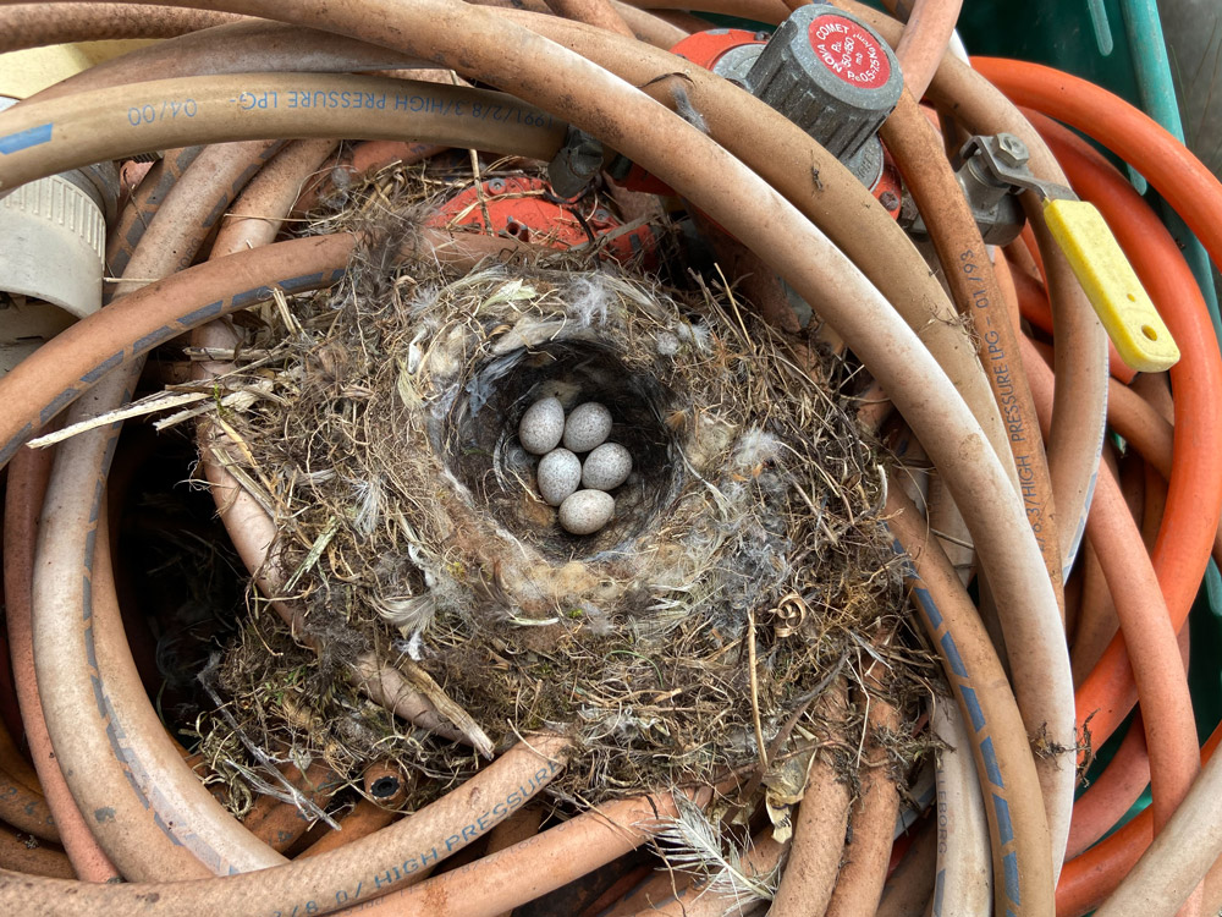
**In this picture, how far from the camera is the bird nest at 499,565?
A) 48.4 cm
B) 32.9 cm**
B

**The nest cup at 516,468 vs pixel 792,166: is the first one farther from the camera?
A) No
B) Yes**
B

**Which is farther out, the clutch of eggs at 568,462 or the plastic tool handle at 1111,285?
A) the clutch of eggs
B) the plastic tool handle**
A

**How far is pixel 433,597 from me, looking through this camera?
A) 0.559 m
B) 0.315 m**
B

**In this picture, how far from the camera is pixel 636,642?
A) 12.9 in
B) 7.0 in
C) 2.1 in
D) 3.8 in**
A

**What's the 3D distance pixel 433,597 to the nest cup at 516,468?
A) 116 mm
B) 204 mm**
A

